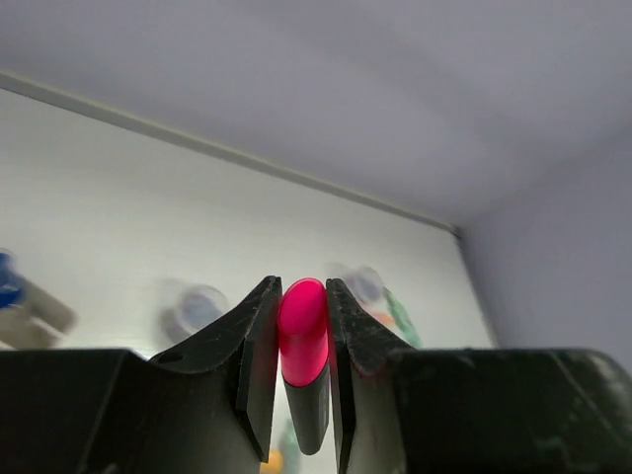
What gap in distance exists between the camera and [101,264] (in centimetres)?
43.3

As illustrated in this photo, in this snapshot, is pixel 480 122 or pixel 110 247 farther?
pixel 480 122

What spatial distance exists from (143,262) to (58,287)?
9.1 cm

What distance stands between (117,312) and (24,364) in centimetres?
43.4

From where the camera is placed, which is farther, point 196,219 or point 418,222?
point 418,222

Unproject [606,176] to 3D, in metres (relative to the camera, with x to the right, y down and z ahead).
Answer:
(0.568, -0.131, 0.754)

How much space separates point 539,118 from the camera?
2.313 ft

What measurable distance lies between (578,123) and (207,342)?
0.864m

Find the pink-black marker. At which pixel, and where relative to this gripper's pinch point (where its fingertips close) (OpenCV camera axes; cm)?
[302, 341], offset (0.1, 1.2, -4.0)

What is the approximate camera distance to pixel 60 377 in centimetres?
3.3

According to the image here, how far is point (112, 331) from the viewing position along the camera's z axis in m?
0.405

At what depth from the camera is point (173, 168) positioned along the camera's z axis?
55.8 centimetres

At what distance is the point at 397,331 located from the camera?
2.149 ft

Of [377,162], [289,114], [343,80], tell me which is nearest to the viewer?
[343,80]

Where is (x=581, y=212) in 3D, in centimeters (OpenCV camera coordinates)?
(53.5, -6.1, 78.1)

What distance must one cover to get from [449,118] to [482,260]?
408 millimetres

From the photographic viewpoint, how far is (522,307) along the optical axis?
84.3 centimetres

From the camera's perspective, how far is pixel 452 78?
24.07 inches
